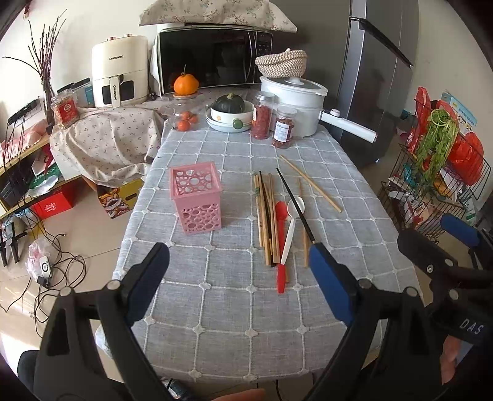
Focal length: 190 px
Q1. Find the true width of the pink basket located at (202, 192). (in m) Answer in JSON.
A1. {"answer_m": 0.067}

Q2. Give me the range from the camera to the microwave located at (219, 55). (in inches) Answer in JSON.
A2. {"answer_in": 22.1}

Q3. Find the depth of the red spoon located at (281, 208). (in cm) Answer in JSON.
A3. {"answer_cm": 37.0}

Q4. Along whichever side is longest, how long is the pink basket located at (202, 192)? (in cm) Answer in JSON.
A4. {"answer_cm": 11.7}

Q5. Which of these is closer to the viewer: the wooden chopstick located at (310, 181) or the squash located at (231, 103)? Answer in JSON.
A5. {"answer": "wooden chopstick"}

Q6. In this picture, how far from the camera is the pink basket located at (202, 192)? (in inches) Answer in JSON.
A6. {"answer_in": 10.5}

